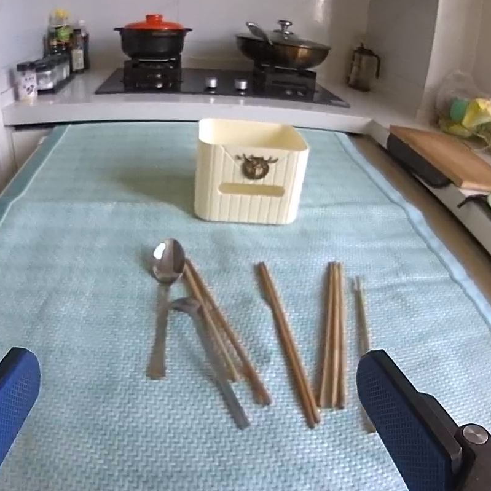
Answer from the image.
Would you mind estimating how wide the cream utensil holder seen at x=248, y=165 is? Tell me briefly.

Close to 15.5 cm.

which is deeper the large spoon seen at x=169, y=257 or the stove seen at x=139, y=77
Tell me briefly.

I think the stove.

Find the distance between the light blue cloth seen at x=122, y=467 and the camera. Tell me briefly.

I'd estimate 26.7 cm.

